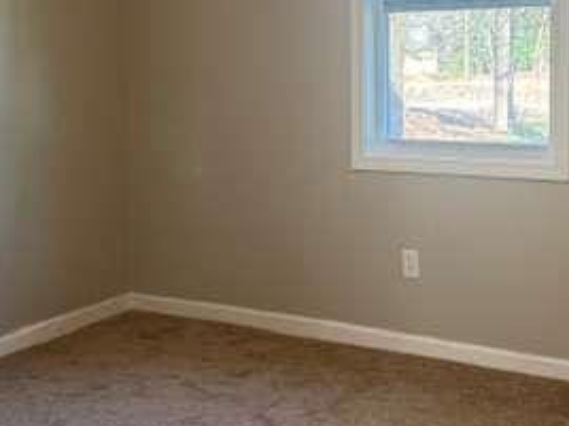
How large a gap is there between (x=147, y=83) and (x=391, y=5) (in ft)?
4.28

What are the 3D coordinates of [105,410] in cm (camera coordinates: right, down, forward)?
(-63, 68, 341)

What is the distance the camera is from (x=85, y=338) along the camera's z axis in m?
4.27

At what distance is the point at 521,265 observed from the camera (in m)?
3.67

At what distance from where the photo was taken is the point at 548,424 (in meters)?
3.20

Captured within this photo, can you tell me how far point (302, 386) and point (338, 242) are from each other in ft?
2.37

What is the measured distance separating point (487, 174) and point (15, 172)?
78.1 inches

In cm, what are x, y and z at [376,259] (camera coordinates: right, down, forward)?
(39, 19, 399)

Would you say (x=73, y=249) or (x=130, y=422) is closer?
(x=130, y=422)

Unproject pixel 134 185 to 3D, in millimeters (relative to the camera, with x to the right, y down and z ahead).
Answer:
(-727, -138, 4624)

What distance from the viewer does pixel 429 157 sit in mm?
3816

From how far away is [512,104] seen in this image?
3.65 metres

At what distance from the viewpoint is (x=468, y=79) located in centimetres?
373

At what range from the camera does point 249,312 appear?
14.3 ft

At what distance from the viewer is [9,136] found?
4.03 meters

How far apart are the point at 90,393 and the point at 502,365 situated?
1575 mm

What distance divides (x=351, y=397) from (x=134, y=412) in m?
0.77

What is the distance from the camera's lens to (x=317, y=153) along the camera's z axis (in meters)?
4.07

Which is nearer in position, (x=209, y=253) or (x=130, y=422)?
(x=130, y=422)

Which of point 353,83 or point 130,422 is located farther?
point 353,83

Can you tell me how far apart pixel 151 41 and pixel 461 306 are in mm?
1909
